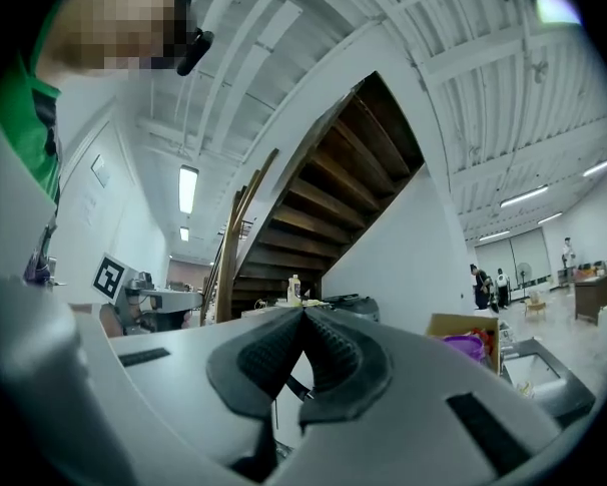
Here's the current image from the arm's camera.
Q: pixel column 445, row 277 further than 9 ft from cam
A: No
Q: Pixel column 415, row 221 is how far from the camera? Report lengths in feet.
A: 4.7 ft
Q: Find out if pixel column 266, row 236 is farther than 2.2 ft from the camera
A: Yes
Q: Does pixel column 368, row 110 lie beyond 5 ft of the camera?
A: No
